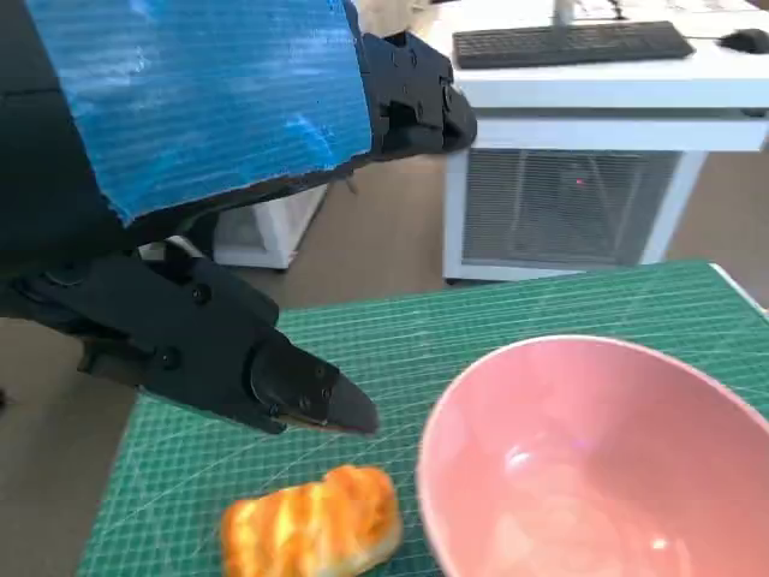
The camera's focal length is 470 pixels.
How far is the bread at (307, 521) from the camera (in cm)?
30.8
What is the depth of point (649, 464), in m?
0.312
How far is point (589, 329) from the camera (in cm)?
45.9
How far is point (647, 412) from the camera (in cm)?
31.3
